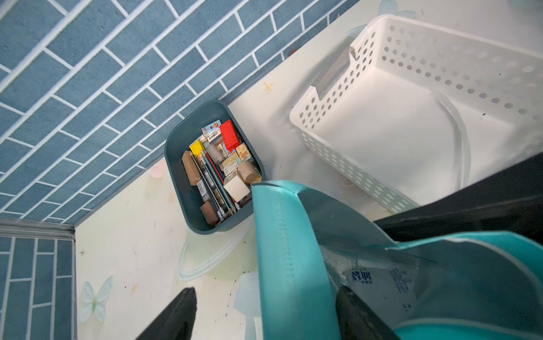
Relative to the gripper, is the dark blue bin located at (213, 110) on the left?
Yes
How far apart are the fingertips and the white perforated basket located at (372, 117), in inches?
13.6
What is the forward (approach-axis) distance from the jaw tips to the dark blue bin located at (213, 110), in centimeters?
37.5
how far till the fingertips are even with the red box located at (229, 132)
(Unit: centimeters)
33.7
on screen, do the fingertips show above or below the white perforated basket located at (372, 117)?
Below
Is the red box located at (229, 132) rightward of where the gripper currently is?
No
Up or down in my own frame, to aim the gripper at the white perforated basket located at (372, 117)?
up
